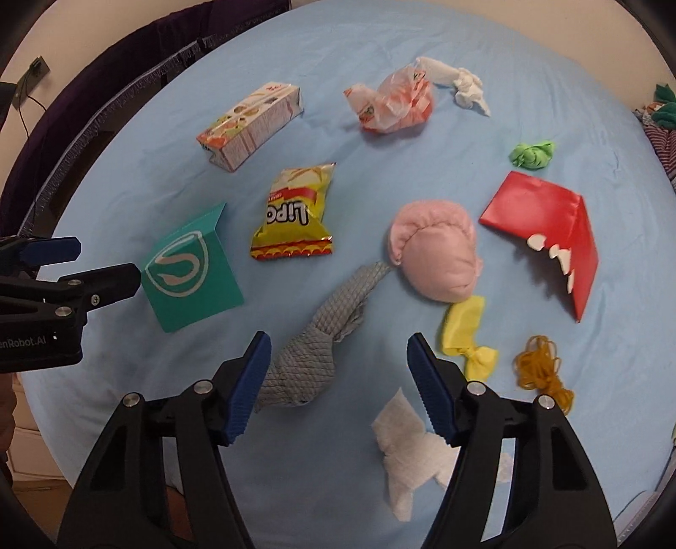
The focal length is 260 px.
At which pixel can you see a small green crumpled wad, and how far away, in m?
(532, 154), 0.195 m

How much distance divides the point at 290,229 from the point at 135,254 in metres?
0.183

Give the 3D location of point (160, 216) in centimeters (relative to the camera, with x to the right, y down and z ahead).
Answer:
(-18.9, -6.0, 22.7)

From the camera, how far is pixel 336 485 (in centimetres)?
14.0

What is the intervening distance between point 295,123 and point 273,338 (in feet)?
0.743

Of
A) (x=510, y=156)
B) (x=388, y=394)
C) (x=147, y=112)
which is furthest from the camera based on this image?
(x=147, y=112)

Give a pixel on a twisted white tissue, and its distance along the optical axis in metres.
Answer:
(459, 86), 0.235 metres

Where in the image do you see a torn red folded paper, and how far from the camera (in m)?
(545, 228), 0.157 m

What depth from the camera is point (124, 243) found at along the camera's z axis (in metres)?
0.222

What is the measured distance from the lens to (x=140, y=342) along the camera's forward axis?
18.4 centimetres

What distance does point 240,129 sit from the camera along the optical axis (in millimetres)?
210

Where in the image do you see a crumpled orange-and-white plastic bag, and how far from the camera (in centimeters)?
[391,103], 18.3 centimeters

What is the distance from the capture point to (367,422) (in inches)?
6.09

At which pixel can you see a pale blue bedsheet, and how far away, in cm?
(127,177), 26.3 cm

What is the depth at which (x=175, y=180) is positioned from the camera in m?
0.243

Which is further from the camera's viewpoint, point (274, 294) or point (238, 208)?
point (238, 208)

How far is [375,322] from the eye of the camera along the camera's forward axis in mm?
176

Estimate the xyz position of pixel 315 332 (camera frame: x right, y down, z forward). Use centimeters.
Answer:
(-1.4, 3.9, 16.3)

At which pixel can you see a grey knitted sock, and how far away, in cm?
(315, 352), 15.6 cm

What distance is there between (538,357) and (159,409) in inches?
9.21

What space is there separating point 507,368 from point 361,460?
0.415ft

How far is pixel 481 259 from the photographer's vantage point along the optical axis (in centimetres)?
16.8

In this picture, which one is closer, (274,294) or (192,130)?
(274,294)
